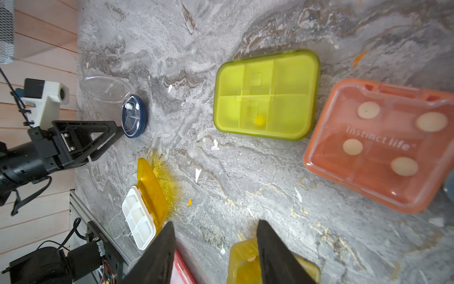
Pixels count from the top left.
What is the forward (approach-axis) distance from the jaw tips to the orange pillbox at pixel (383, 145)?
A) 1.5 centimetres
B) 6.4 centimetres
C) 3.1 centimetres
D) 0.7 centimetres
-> C
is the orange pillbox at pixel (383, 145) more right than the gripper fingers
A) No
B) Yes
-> B
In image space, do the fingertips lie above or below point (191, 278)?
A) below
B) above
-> B
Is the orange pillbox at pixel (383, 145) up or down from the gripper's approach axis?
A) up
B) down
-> A
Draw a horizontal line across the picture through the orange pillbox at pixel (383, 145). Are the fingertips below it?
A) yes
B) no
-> A
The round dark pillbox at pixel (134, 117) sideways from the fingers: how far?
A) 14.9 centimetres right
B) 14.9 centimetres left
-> B
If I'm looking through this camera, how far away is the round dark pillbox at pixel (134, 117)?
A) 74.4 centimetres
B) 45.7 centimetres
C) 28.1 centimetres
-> C
